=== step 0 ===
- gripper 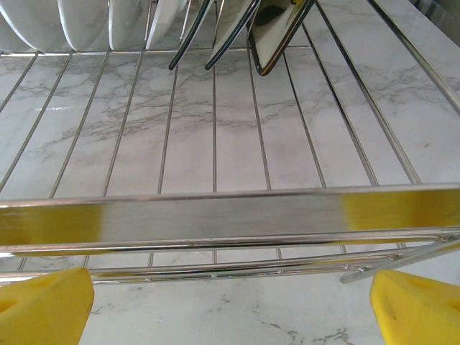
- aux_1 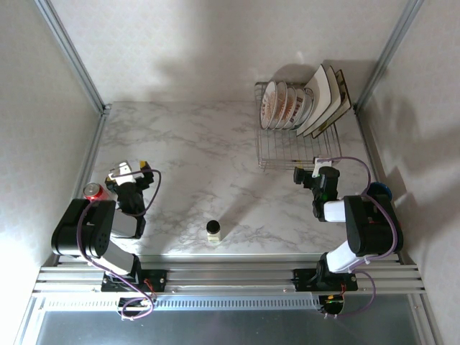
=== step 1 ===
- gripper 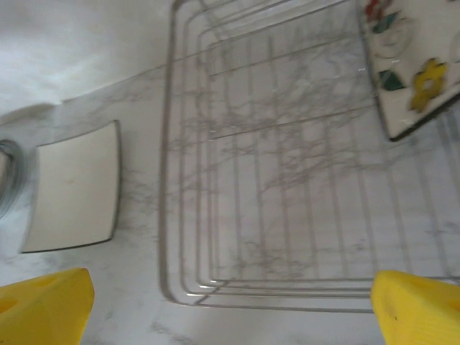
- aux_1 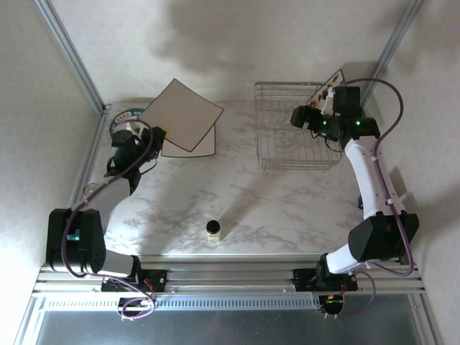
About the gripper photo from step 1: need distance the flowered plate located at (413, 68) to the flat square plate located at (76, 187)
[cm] Around 55.4 centimetres.
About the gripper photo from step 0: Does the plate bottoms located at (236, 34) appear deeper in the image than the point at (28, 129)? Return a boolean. False
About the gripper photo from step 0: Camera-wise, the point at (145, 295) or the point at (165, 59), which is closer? The point at (145, 295).
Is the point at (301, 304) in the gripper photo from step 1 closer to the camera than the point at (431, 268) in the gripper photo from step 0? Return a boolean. False
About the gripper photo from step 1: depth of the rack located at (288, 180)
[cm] Around 37.8 centimetres.
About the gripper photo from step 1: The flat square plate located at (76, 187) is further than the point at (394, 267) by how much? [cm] Around 22.6 centimetres.
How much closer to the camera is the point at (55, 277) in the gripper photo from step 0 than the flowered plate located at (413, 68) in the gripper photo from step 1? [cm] 19.9 centimetres.
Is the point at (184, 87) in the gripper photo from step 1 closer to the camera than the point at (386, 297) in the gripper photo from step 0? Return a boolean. False
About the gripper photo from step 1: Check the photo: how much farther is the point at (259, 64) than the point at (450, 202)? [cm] Around 14.2 centimetres.
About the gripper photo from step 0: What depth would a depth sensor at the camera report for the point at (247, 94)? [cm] Around 24.7 centimetres.
